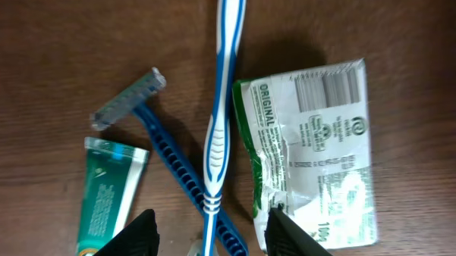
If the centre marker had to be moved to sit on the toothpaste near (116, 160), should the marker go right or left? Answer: left
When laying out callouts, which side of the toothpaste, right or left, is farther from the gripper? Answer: left
